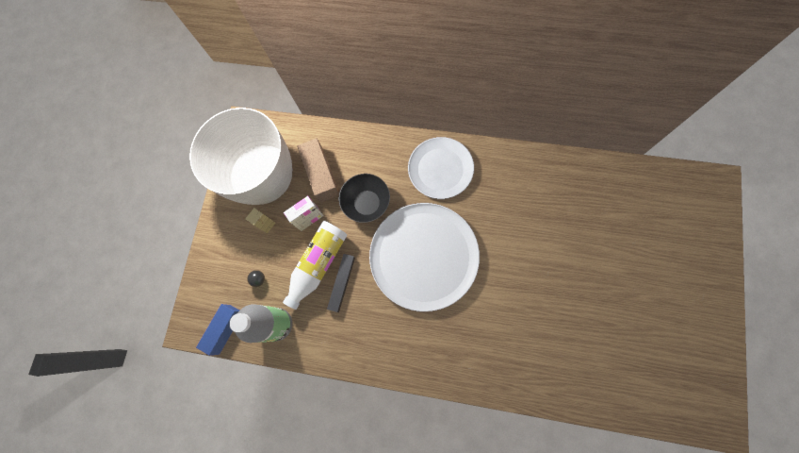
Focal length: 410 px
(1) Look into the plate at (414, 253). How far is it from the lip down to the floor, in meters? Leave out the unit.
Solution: 0.012
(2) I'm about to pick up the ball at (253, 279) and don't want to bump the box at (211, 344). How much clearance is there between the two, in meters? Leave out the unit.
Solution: 0.055
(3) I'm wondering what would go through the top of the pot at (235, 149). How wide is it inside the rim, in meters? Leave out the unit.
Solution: 0.177
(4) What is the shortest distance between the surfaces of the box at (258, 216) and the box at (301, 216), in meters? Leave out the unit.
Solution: 0.043
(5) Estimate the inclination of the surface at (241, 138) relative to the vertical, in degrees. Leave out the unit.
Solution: 13
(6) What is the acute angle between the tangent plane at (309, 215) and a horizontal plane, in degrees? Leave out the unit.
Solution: 89
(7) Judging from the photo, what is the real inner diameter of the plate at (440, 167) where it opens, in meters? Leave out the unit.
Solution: 0.137
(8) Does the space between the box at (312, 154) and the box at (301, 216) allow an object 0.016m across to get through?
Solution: nope
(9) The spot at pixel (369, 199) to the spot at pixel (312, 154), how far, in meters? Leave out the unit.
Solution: 0.154
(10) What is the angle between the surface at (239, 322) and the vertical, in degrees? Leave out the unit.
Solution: 90
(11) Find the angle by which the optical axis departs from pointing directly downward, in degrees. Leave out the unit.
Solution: 15
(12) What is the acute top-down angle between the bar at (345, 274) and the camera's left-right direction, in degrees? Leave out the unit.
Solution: 75
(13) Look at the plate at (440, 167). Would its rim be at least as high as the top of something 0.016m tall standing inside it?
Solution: nope
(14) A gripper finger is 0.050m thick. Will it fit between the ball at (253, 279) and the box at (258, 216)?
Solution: yep
